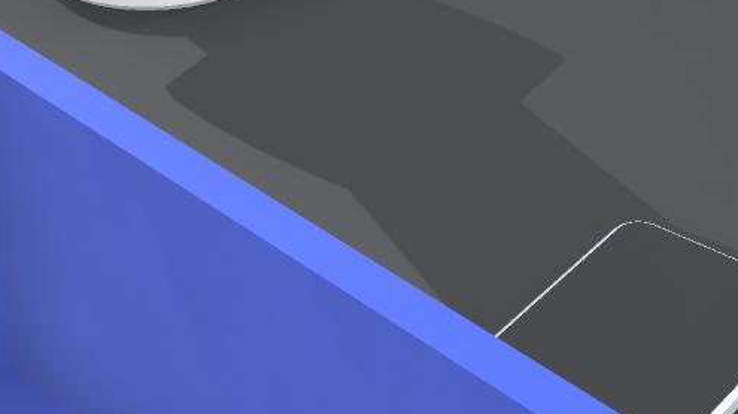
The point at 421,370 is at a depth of 43.0 cm.
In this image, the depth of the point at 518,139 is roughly 69.5 cm.
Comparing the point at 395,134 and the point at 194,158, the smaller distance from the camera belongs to the point at 194,158.
